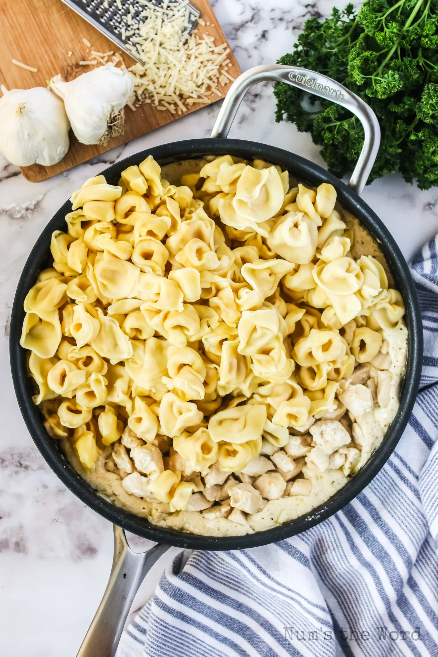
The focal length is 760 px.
### Does the skillet rim measure wider than 50 cm across? Write 1 for yes and 0 for no.
0

